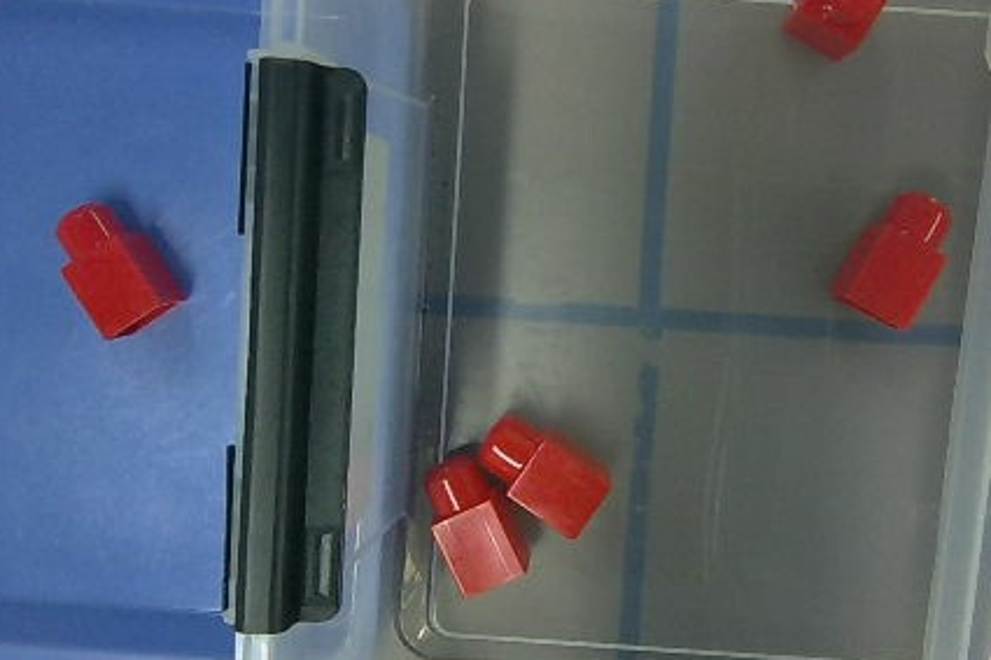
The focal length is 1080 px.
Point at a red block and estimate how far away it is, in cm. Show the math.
Location: (887, 276)
Edges: (868, 313), (930, 198)
Apparent size = sqrt((930 - 868)^2 + (313 - 198)^2) = 131 px
Real size ≈ 5.7 cm
Distance = focal length * real size / apparent size = 1080 * 5.7 / 131 = 47.0 cm
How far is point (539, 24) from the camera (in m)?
0.477
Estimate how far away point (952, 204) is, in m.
0.482
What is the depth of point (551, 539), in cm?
49.6
